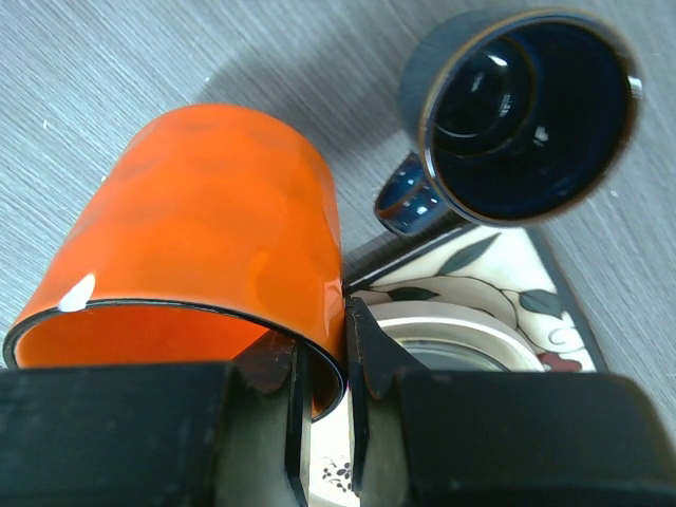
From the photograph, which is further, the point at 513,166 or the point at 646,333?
the point at 646,333

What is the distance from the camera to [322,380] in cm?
12.6

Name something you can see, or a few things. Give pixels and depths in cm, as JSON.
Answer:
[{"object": "orange mug", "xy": [202, 233], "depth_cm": 9.5}, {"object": "worktop", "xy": [128, 74], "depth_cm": 18.6}, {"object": "dark-blue cup", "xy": [523, 111], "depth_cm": 17.6}, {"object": "square flowered plate", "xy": [496, 279], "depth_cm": 22.6}]

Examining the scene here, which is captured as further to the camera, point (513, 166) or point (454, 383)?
point (513, 166)

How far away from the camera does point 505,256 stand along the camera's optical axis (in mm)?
216

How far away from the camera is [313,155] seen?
0.144 meters

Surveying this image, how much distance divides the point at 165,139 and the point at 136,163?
11 mm

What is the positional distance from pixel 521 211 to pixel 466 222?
2.77 inches

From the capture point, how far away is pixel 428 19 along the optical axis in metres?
0.175

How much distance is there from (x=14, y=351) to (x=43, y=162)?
150mm

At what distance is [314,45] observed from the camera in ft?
0.591

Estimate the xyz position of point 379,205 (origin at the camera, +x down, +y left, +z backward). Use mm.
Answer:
(-18, -15, -156)

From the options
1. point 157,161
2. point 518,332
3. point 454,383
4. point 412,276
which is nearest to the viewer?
point 454,383

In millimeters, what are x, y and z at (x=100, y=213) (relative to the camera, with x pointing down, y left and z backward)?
(-10, 60, -103)

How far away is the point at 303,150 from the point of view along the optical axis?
0.138 metres

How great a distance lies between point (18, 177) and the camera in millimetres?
212

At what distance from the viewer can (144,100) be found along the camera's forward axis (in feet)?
0.631

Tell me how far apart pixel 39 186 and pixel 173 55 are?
0.104 metres
